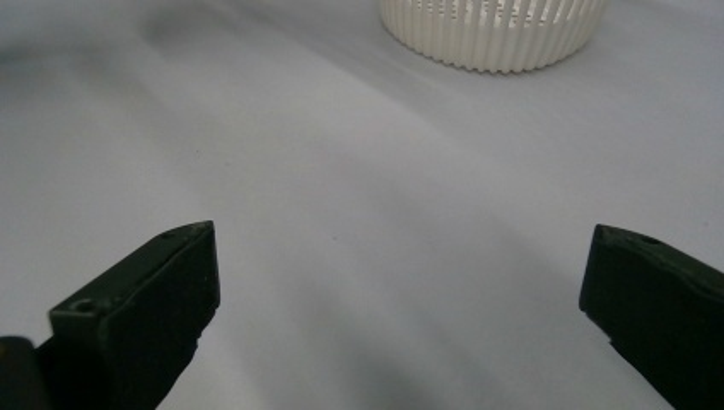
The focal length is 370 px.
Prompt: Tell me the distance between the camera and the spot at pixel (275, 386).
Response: ~0.134 m

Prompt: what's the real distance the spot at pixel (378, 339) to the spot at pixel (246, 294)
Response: ~0.059 m

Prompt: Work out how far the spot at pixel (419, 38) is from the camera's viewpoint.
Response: ~0.232 m

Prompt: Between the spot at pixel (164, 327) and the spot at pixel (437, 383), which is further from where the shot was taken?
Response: The spot at pixel (437, 383)

